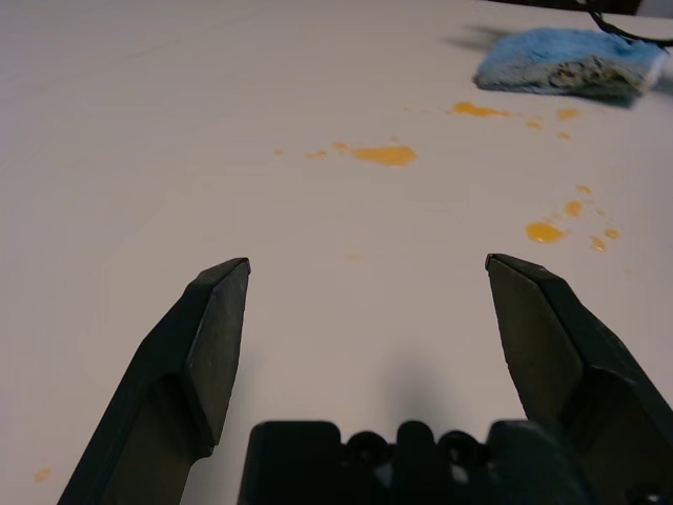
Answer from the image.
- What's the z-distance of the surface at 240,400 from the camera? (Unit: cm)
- 15.9 cm, roughly.
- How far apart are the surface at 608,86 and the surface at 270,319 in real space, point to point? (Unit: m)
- Approximately 0.392 m.
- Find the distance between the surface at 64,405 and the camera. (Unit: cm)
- About 14.9 cm from the camera.
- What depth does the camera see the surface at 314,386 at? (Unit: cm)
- 16.3 cm.
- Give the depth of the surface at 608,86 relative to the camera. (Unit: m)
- The depth is 0.384 m.
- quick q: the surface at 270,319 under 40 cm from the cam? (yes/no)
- yes
